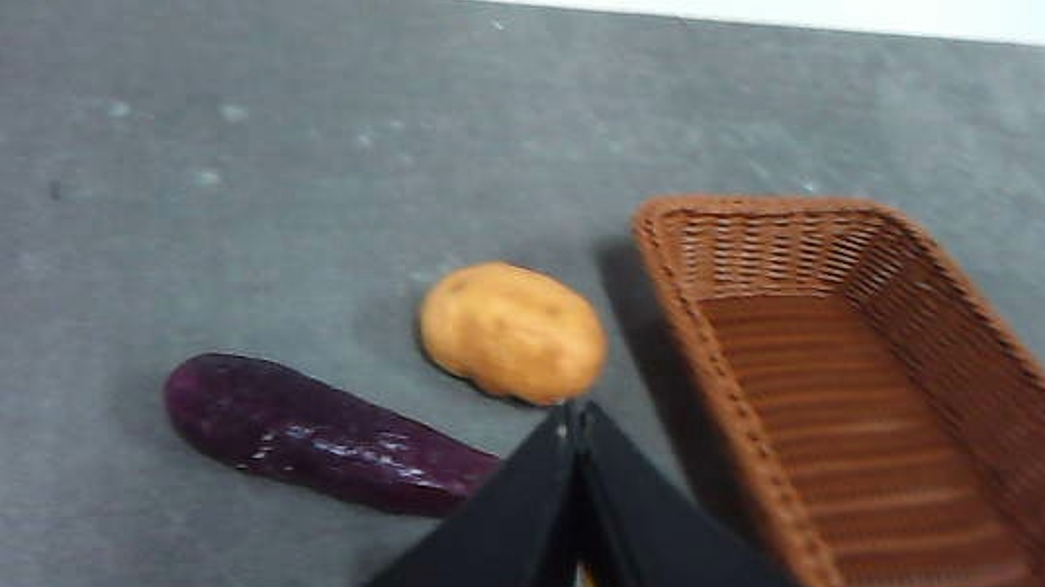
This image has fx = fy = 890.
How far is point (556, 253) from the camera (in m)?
0.54
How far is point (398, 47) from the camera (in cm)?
68.3
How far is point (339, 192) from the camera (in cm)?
53.1
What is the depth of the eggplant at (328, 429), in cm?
34.7
